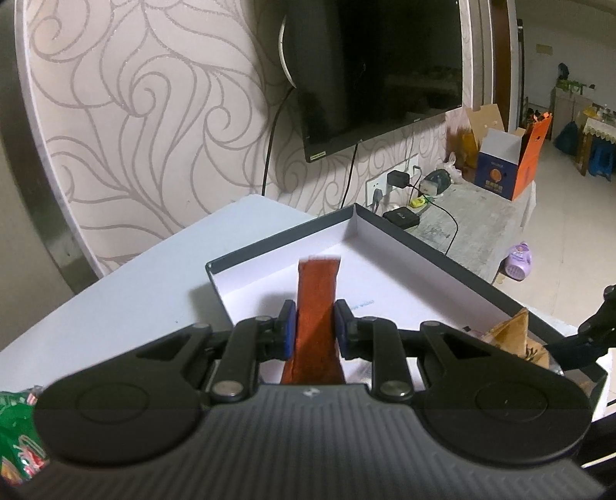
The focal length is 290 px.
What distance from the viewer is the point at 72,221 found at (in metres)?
0.329

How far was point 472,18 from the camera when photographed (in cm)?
102.4

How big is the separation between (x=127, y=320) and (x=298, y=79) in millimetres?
469

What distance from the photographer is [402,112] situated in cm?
72.3

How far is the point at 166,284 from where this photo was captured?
290mm

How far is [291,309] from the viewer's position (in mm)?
132

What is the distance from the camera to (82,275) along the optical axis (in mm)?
334

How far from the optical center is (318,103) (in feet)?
1.696

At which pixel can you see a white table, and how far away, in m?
[127, 289], 0.287 m

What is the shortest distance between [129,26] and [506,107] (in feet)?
9.879

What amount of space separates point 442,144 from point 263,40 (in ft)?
3.257

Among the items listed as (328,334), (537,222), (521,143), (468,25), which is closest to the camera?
(328,334)

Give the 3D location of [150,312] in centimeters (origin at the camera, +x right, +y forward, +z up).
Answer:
(-16.6, 25.3, -7.8)

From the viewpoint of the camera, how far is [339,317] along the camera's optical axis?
0.417ft

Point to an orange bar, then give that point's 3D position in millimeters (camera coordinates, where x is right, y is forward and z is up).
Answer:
(317, 308), at (3, 147, -37)

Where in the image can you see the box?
[431, 246]

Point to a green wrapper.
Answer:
(17, 435)

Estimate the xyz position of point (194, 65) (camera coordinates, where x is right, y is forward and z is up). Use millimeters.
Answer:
(-202, 398, 297)

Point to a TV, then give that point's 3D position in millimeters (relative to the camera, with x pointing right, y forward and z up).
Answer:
[377, 73], at (160, 596, 396)

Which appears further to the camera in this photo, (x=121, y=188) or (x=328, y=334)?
(x=121, y=188)

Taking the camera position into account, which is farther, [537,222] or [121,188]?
[537,222]
